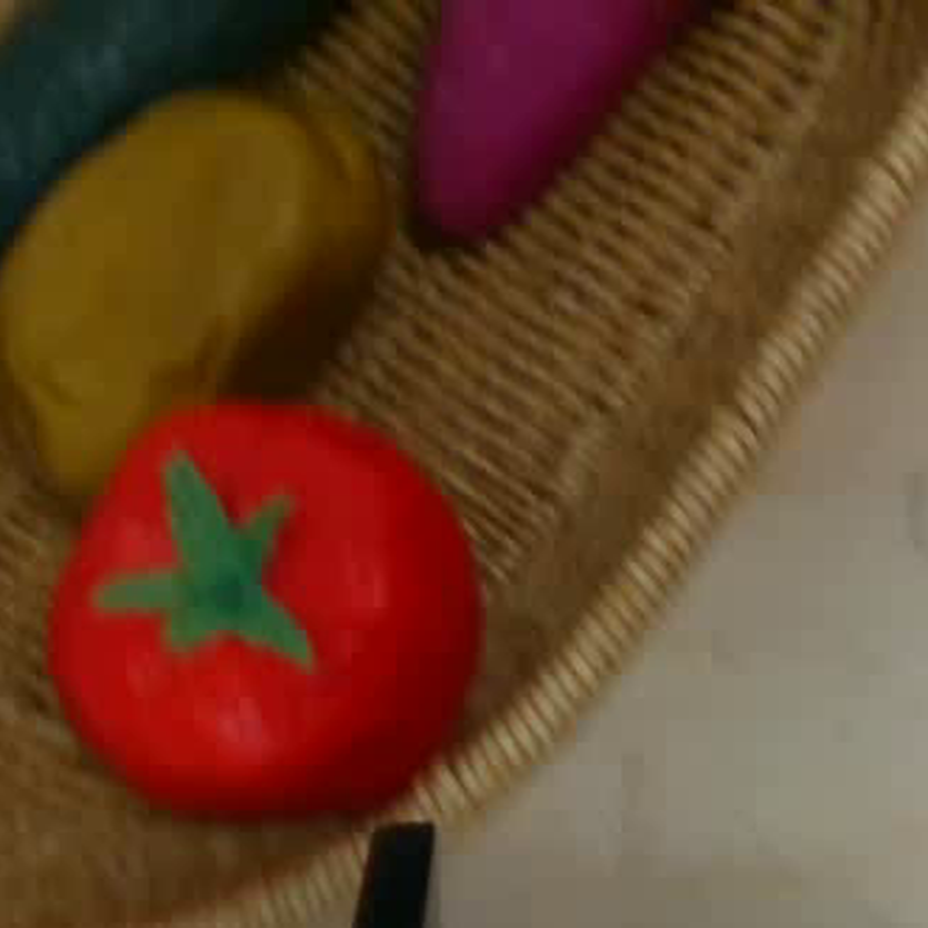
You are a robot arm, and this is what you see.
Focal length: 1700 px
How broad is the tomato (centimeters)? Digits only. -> 7.2
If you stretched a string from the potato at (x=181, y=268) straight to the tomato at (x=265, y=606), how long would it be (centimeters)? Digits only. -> 6.6
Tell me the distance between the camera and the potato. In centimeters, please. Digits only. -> 29.9
